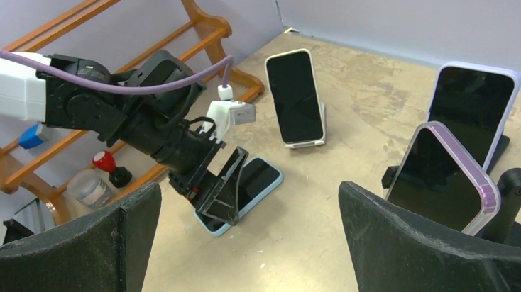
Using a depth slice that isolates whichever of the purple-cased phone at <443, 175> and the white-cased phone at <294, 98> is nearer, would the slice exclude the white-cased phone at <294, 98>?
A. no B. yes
B
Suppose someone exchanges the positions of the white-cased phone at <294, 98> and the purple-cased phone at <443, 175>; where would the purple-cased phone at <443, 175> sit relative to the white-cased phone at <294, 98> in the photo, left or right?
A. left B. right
A
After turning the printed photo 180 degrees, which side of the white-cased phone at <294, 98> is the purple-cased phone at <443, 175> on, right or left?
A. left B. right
A
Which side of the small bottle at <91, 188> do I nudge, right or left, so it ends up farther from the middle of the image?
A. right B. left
A
